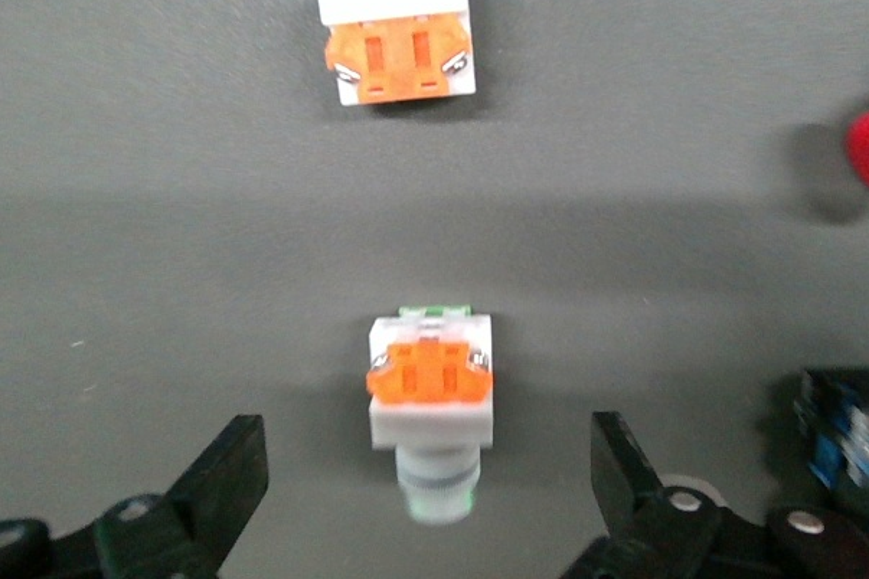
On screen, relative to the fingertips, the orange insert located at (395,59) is higher.
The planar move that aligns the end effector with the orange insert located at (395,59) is 1cm left and 11cm up.
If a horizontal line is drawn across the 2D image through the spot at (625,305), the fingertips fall below it.
